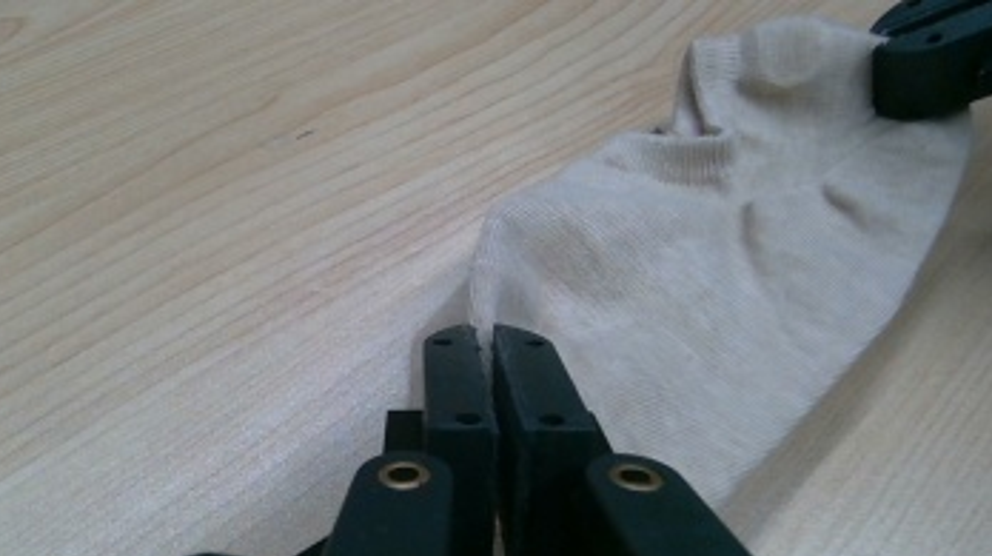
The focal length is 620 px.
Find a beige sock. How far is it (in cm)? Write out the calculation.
Location: (708, 258)
Edge pixels: (625, 134), (862, 348)
Size in pixels = √((862 − 625)² + (348 − 134)²) = 319 px
Physical size ≈ 8.1 cm
Distance = focal length × physical size / size in pixels = 620 × 8.1 / 319 = 15.7 cm
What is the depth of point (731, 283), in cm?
15.6
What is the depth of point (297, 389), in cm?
15.5
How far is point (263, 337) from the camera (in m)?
0.162
